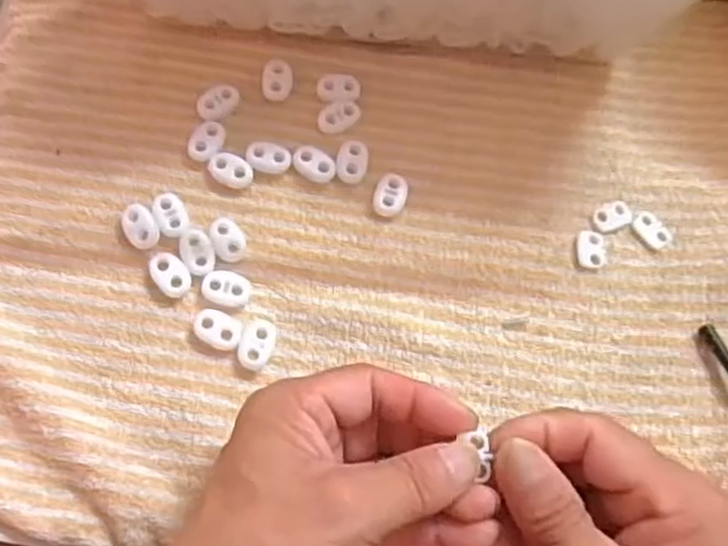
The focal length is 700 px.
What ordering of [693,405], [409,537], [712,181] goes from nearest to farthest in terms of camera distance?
[409,537] → [693,405] → [712,181]

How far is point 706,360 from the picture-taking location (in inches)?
14.00

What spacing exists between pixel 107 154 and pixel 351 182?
0.122 m

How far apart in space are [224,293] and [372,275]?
7.1cm

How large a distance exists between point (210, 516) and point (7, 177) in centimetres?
19.3

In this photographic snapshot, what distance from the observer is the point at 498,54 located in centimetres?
38.4

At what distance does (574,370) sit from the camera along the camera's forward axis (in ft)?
1.124

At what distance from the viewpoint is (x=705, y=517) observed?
0.252 metres

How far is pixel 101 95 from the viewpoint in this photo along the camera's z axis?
13.35 inches

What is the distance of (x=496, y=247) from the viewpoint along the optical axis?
354 millimetres

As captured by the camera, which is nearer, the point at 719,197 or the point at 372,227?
the point at 372,227

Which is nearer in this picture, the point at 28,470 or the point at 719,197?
the point at 28,470

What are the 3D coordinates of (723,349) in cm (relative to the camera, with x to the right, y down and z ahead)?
(16.3, 3.4, 35.2)

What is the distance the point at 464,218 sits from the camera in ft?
1.164

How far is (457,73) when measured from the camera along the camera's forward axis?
1.251 ft

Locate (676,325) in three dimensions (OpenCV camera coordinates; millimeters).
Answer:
(145, 24, 357)

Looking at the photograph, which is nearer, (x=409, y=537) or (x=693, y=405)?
(x=409, y=537)

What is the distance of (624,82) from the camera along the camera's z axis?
39.3 centimetres

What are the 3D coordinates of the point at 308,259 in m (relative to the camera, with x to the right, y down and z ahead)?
(-0.027, -0.006, 0.335)

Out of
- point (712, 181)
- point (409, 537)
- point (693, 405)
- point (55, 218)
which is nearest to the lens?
point (409, 537)

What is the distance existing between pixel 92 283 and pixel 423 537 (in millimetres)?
179

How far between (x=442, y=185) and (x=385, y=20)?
0.283 ft

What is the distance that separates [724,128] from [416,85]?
0.163 metres
